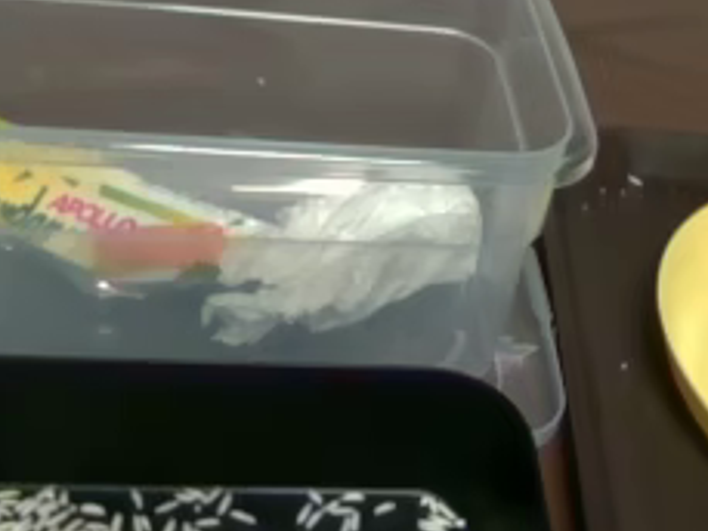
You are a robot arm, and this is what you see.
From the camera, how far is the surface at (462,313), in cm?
29.5 centimeters
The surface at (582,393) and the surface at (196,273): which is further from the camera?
the surface at (582,393)
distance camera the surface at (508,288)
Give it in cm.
28.9 centimeters
